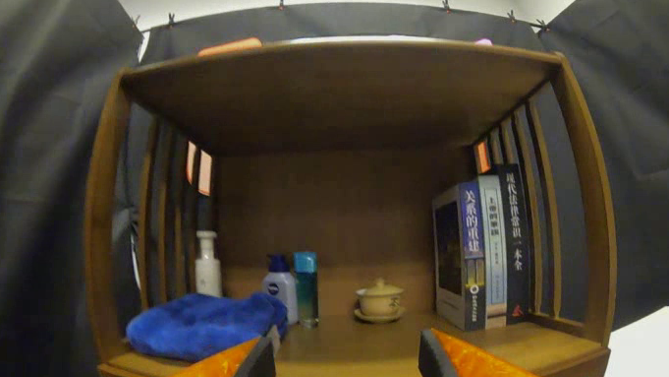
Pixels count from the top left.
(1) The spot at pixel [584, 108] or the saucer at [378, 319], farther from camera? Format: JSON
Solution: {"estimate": "saucer at [378, 319]"}
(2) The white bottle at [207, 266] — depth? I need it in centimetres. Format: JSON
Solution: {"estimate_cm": 52.3}
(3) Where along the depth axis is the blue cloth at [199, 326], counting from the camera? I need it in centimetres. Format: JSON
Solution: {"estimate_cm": 31.0}
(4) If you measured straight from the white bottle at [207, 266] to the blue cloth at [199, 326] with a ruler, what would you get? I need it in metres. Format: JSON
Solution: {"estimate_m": 0.226}
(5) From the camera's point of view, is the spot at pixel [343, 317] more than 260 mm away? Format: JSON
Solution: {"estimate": true}
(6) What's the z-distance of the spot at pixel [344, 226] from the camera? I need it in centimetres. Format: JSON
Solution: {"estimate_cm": 65.6}
